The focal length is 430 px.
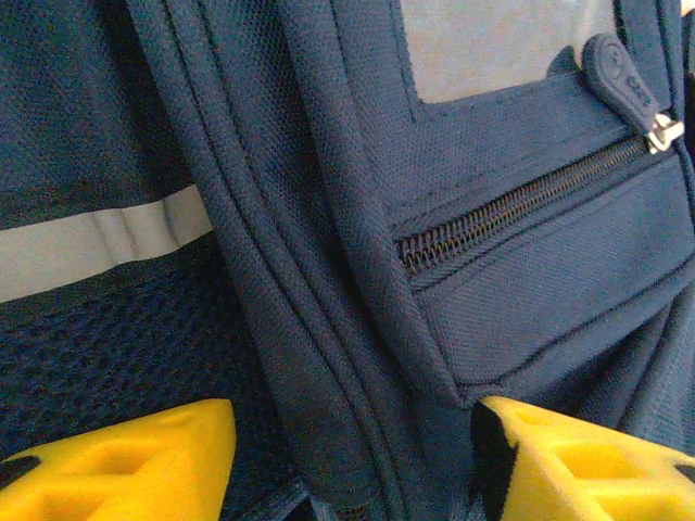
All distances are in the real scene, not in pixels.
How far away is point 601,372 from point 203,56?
123mm

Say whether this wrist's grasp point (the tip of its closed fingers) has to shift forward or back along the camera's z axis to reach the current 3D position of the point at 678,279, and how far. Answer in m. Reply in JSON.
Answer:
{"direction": "forward", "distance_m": 0.029}

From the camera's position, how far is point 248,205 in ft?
0.246

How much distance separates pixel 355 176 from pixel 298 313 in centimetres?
2.8

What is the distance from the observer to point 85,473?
6.7cm

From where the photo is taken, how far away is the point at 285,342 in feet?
0.273

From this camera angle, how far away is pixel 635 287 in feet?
0.383

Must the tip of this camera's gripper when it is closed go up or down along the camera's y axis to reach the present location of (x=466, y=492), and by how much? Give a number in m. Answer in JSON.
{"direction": "down", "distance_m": 0.022}

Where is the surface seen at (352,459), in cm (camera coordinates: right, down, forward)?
(0.2, 4.1, 8.9)

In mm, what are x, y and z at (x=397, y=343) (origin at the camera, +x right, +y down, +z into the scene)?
(11, 17, 86)

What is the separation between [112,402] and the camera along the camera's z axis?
8.7 centimetres

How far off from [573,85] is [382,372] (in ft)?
0.278

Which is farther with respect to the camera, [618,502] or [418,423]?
[418,423]

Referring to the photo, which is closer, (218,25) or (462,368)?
(218,25)

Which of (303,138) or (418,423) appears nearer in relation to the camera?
(303,138)

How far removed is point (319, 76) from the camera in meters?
0.070

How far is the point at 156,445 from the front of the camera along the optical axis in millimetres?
71

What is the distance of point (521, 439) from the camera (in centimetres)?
7.0

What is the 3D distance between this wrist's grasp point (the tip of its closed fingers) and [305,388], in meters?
0.014

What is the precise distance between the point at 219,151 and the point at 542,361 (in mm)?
85

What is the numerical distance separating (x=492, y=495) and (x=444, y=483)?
0.077 ft

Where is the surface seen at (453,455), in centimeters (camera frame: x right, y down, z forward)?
(2.6, 4.6, 10.0)

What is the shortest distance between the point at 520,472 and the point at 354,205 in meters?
0.052

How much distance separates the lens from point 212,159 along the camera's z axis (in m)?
0.073

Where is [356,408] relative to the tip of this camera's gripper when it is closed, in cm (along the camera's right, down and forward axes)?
(0.2, -0.4, -0.6)
